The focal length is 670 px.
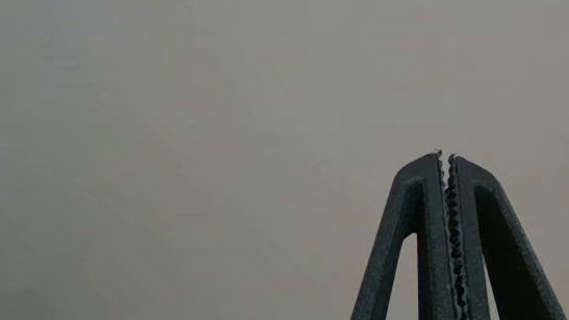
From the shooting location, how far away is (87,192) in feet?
1.944

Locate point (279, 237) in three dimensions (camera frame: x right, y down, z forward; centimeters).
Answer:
(-0.3, 6.8, 58.6)

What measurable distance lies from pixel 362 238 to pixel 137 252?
0.670 ft

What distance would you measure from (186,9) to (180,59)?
0.039 metres

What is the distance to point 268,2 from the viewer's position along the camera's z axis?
18.54 inches

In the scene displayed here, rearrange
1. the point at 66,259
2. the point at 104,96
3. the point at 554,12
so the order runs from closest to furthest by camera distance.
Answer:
1. the point at 554,12
2. the point at 104,96
3. the point at 66,259

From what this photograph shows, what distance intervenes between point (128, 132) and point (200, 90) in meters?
0.074

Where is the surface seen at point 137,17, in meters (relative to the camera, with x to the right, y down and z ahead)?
(-0.100, -0.098, 0.495)

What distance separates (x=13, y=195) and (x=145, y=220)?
11.3 centimetres

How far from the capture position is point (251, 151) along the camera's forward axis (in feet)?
1.776

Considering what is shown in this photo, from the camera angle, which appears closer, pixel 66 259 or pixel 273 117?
pixel 273 117

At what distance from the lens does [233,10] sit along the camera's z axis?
478 millimetres

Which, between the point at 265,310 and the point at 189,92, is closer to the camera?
the point at 189,92

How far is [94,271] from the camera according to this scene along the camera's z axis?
646 millimetres

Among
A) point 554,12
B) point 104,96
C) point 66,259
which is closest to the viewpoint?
point 554,12

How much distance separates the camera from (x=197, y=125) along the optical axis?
1.759 feet

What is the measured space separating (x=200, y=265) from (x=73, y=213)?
0.116 m

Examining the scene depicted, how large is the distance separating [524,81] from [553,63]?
0.023m

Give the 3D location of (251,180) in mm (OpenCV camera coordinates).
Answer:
(-25, 17, 557)

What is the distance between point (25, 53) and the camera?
527mm

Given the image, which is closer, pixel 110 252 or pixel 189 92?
pixel 189 92

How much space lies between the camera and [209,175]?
0.562m

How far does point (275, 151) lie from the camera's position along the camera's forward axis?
538 millimetres
